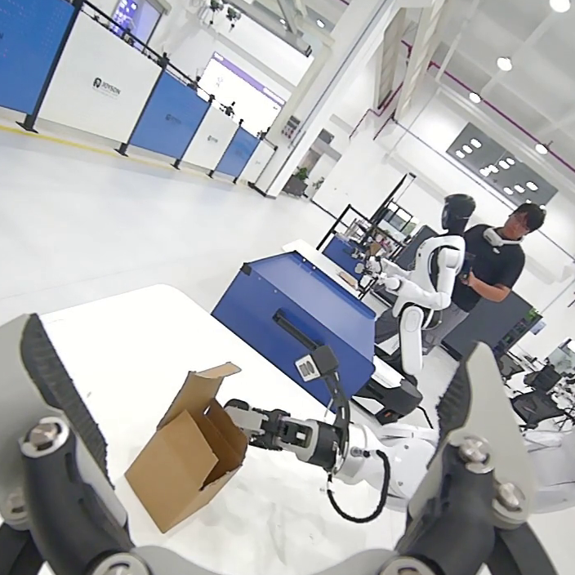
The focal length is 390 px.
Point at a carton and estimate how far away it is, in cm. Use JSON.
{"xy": [178, 464], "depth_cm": 40.8}
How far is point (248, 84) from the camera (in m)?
6.15
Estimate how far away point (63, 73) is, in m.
3.30
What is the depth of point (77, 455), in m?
0.08
